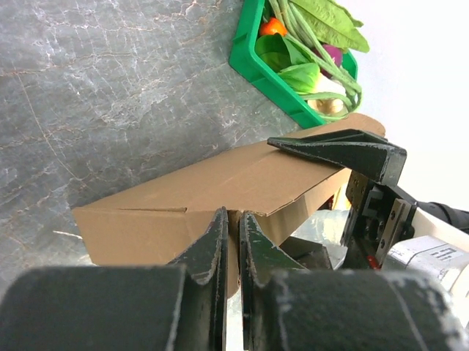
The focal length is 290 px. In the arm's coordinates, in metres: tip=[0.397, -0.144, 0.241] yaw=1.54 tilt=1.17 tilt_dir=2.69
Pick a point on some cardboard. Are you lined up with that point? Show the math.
Cardboard: at (143, 224)
Where the gripper would land if lowered straight down: (197, 213)
Offset right in the picture ≈ -0.007 m
Offset up in the picture ≈ -0.008 m
Picture right, in the arm's axes = (cos(yaw), sin(yaw)) = (cos(1.54), sin(1.54)) = (0.031, 1.000)
Picture up, in the arm's axes = (-sin(yaw), cos(yaw)) = (-1.000, 0.031)
Move = offset right · picture right + offset up · picture up = -0.007 · (0.031, 1.000) + (-0.008) · (-1.000, 0.031) = (0.008, -0.007) m
Target = tip + move = (0.397, -0.144) + (0.008, -0.007) = (0.405, -0.151) m
Length of the move = √(0.008² + (-0.007)²) = 0.011 m
Lined up (within 0.02 m)? 0.011 < 0.02, so yes
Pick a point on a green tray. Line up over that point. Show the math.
Green tray: at (245, 61)
Where the gripper would land if lowered straight down: (197, 213)
Offset right in the picture ≈ 0.203 m
Offset up in the picture ≈ 0.239 m
Picture right, in the arm's axes = (cos(yaw), sin(yaw)) = (cos(1.54), sin(1.54)) = (0.031, 1.000)
Picture up, in the arm's axes = (-sin(yaw), cos(yaw)) = (-1.000, 0.031)
Move = offset right · picture right + offset up · picture up = 0.203 · (0.031, 1.000) + 0.239 · (-1.000, 0.031) = (-0.233, 0.210) m
Target = tip + move = (0.397, -0.144) + (-0.233, 0.210) = (0.164, 0.066) m
Length of the move = √((-0.233)² + 0.210²) = 0.314 m
Lined up before moving (within 0.02 m)? 0.314 ≥ 0.02, so no
